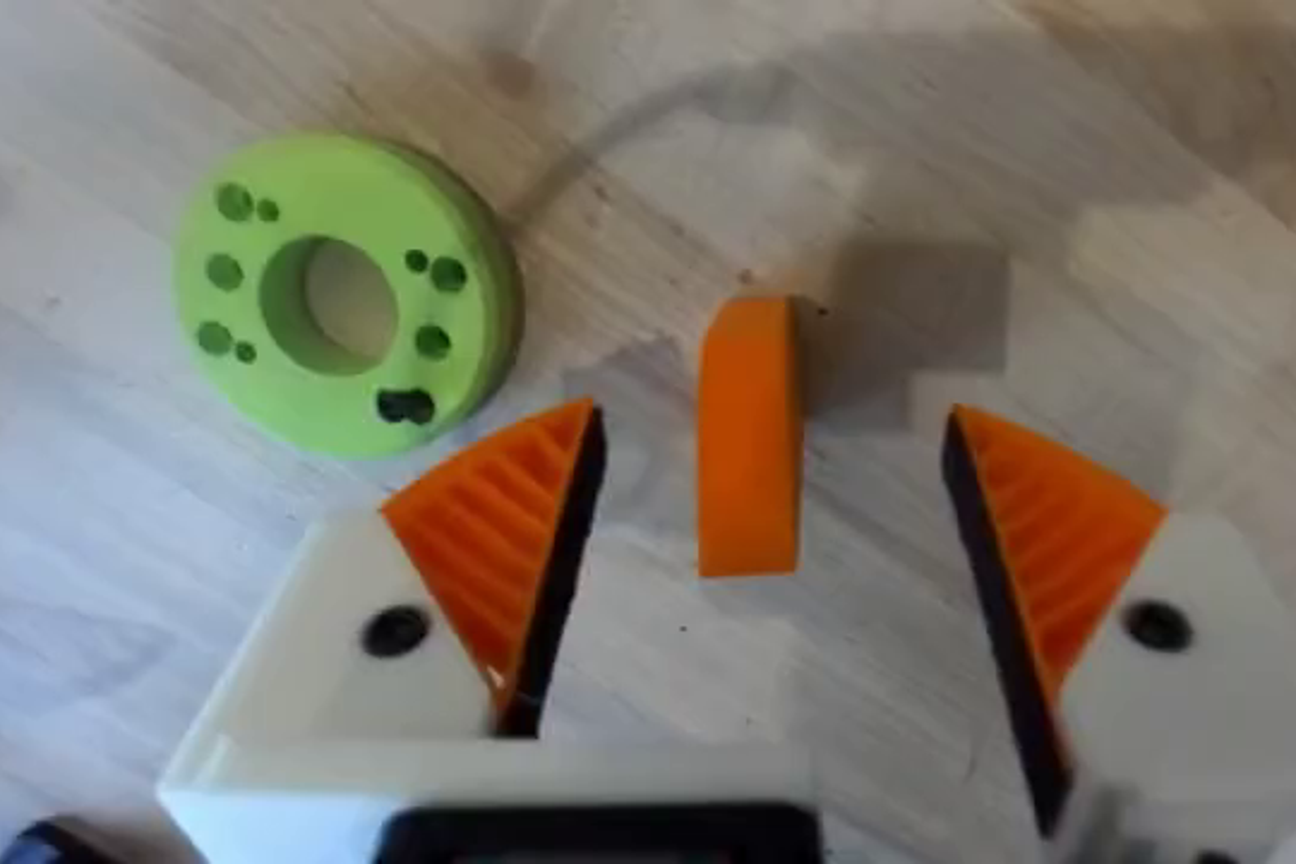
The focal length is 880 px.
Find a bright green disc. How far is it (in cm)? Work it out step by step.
Position in the image: (306, 190)
Endpoints: (178, 295), (517, 295)
Apparent size = 517 - 178 = 339 px
Real size ≈ 8.9 cm
Distance = focal length · real size / apparent size = 880 · 8.9 / 339 = 23.1 cm
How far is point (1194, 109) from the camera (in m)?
0.222
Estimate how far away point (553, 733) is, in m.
0.295
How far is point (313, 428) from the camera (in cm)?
24.4
